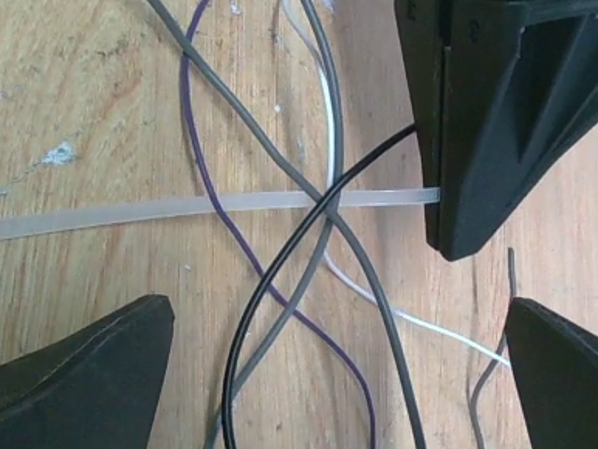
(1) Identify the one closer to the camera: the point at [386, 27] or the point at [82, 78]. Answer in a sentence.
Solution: The closer one is the point at [82, 78].
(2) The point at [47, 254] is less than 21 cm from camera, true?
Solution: yes
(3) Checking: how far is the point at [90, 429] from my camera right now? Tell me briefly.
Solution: Close to 10.5 cm.
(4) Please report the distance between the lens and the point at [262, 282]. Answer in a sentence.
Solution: The depth is 18.4 cm.
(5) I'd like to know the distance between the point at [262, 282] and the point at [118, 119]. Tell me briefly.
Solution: Roughly 6.1 cm in a straight line.
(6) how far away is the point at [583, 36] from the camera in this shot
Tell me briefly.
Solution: 15.4 cm from the camera.
